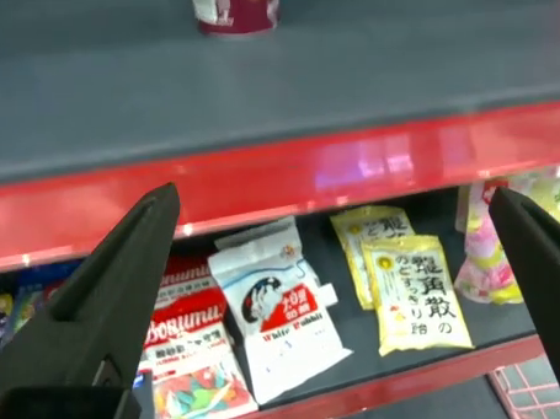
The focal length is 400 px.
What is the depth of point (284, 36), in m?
0.298
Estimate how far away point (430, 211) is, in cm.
72.8
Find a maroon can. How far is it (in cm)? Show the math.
Location: (235, 11)
Edge pixels: (195, 12), (278, 12)
Size in the image = 278 − 195 = 83 px
Real size ≈ 6.4 cm
Depth = focal length × real size ÷ size in the image = 400 × 6.4 ÷ 83 = 30.8 cm
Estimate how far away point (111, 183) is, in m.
0.199
